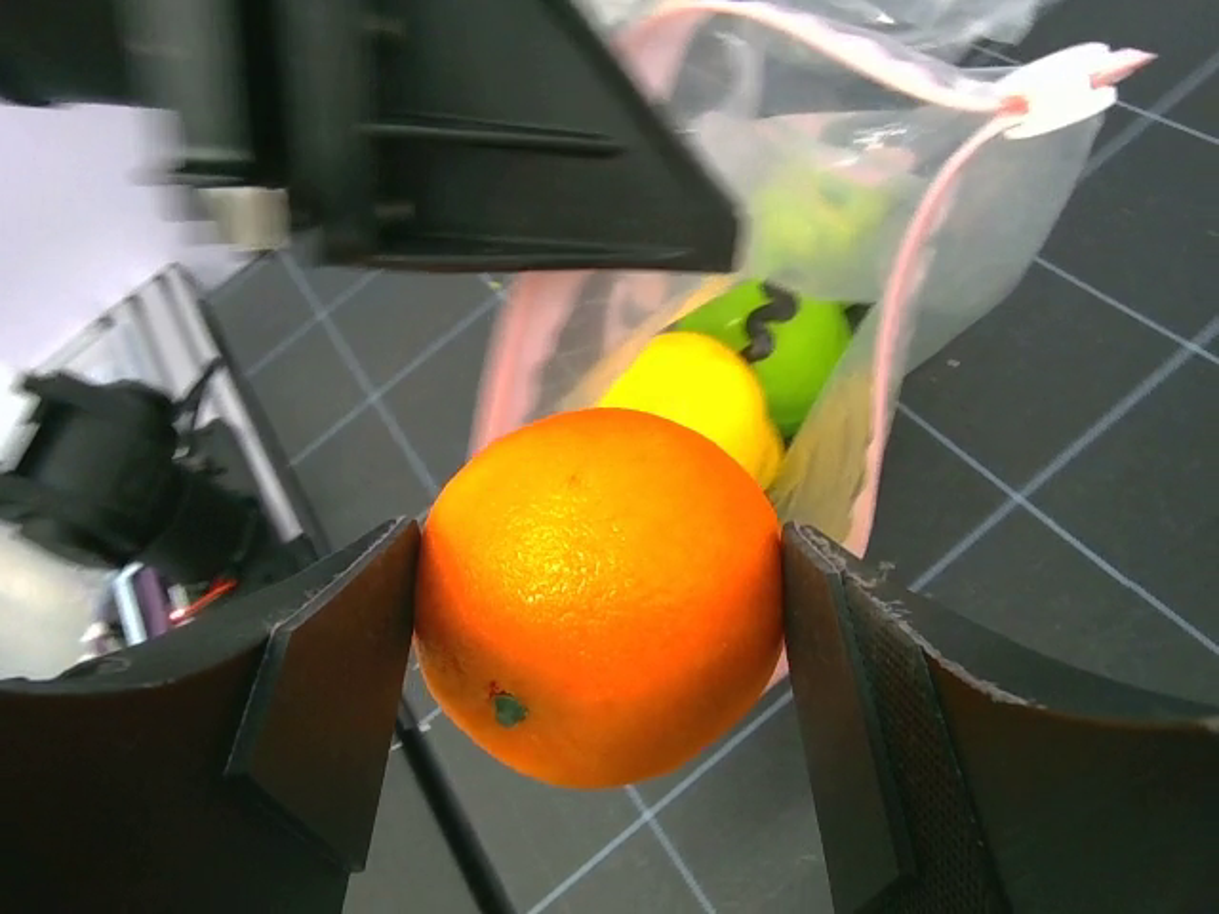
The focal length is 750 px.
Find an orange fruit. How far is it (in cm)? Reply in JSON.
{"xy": [599, 591], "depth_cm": 11.9}
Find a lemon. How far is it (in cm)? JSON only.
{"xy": [688, 379], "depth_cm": 28.0}
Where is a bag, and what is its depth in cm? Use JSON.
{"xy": [899, 181], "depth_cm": 15.6}
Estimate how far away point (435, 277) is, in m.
0.529
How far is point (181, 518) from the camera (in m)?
0.404
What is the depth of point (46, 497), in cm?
33.7
